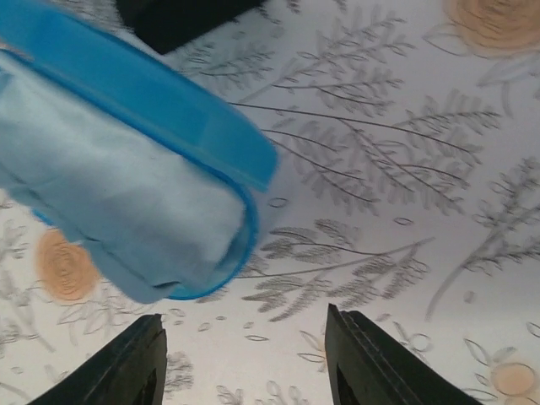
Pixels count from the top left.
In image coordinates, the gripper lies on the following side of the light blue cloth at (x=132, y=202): right.
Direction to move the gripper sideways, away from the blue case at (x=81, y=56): right.
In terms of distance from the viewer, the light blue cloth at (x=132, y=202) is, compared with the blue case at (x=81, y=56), farther.
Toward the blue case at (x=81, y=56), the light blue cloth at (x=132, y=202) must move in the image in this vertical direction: up.
